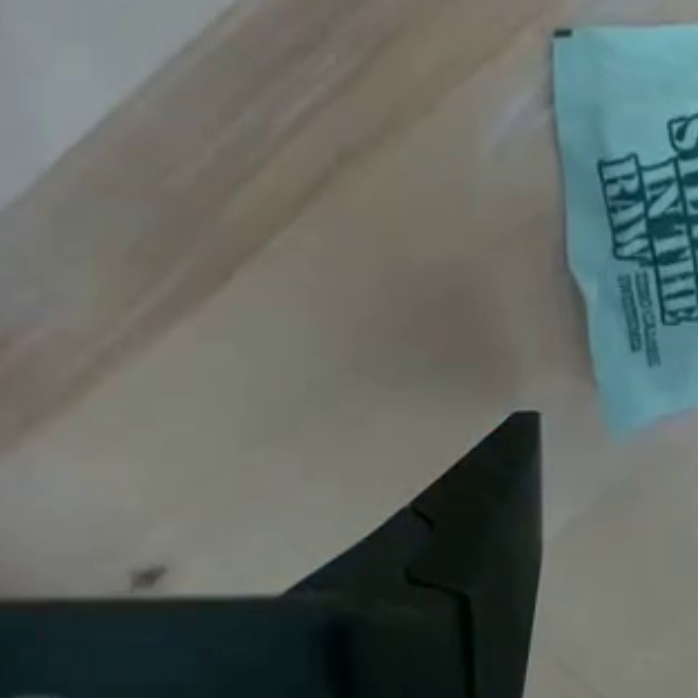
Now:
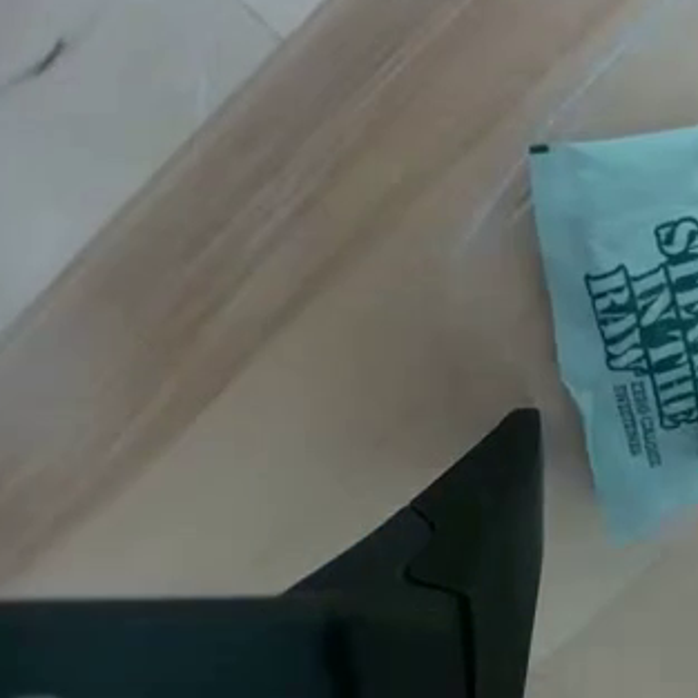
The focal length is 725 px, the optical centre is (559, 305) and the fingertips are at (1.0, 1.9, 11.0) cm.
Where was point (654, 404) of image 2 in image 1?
[656, 298]
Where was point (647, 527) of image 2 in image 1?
[645, 426]
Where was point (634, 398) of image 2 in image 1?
[637, 289]
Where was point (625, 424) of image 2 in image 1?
[627, 317]
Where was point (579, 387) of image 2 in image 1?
[585, 273]
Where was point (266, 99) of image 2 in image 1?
out of view
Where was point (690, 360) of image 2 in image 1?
[693, 255]
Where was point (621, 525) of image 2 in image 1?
[619, 421]
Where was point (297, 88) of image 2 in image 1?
out of view
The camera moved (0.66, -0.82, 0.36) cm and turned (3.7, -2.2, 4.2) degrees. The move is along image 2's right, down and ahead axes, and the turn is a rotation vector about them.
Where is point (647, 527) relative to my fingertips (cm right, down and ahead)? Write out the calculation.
Match in image 1: (645, 426)
Lens distortion: small
Without the rotation = (645, 426) rotated by (-3.7, 2.2, -4.2) degrees = (685, 468)
Shift in y = 468 − 527 = -59 px
Pixels from centre = 468 − 305 = 163 px
Depth = (focal length × move down − pixels from centre × move ahead) / shift = (725 × (-0.82) − 163 × 0.36) / (-59) = (-594.5 − 58.68) / (-59) = -653.18 / (-59) = 11.1 cm
Right of the camera = (x − centre x) × depth / focal length = (647 − 559) × 11.1 / 725 = 1.3 cm
Down from the camera = (y − centre y) × depth / focal length = (527 − 305) × 11.1 / 725 = 3.4 cm
Offset = (right, down, depth) − fingertips = (1.3, 3.4, 11.1) − (1.0, 1.9, 11.0) = (0.3, 1.5, 0.1) cm
If I closed now, would that point be between the fingertips? maybe
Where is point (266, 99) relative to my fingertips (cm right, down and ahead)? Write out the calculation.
Match in image 1: out of view, so can't triangulate
Estimated depth ≈ 9.2 cm
Right of the camera = (x − centre x) × depth / focal length = (266 − 559) × 9.2 / 725 = -3.7 cm
Down from the camera = (y − centre y) × depth / focal length = (99 − 305) × 9.2 / 725 = -2.6 cm
Offset = (right, down, depth) − fingertips = (-3.7, -2.6, 9.2) − (1.0, 1.9, 11.0) = (-4.7, -4.5, -1.8) cm
If I closed now, would that point be between the fingertips? no
